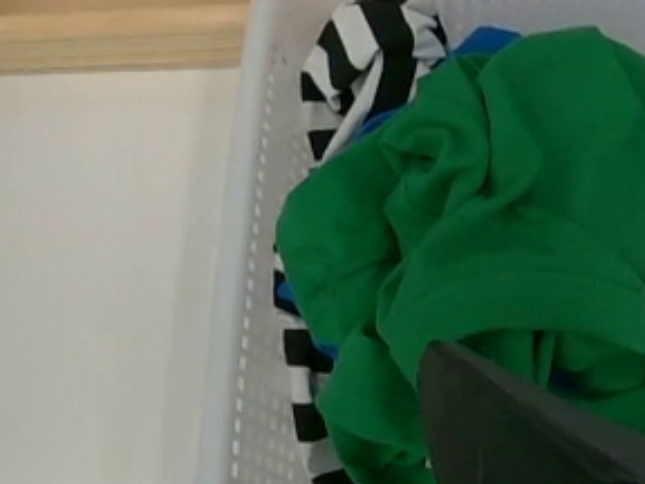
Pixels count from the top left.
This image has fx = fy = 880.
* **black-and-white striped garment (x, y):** column 359, row 61
